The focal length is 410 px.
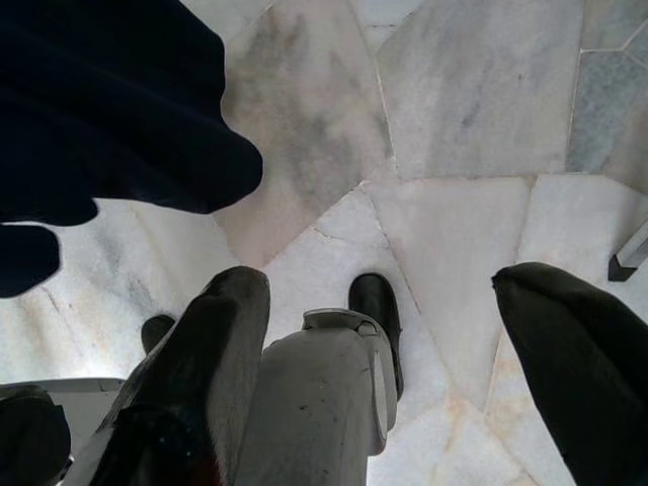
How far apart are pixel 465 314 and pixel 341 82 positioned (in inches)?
15.43

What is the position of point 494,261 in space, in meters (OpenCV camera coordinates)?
(0.245, 0.039, 0.590)

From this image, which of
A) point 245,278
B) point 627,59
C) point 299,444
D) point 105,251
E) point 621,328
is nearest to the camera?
point 621,328

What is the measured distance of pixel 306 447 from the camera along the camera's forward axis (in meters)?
0.121

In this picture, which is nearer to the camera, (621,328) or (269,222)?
(621,328)

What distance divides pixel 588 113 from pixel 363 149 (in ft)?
1.029

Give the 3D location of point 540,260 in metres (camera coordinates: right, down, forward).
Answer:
(0.308, 0.037, 0.581)

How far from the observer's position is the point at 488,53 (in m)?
0.578

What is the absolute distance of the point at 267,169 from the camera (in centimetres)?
64.0

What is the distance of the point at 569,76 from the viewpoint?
564mm

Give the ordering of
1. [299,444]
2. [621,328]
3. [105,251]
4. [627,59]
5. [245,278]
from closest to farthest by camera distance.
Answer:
[621,328], [245,278], [299,444], [627,59], [105,251]

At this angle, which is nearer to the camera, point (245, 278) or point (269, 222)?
point (245, 278)

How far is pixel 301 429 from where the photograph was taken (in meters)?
0.127

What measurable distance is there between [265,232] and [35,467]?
15.66 inches

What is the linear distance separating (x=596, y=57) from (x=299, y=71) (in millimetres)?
418

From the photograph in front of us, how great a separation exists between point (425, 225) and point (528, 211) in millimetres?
144

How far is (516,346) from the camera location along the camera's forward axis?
9.4cm

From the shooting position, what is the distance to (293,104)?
62.9 cm

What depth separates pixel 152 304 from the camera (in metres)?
0.681

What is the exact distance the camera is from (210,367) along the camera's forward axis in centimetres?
6.1

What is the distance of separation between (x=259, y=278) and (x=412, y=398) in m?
0.590

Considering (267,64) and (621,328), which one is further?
(267,64)

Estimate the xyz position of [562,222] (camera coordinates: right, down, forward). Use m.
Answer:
(0.336, -0.018, 0.575)
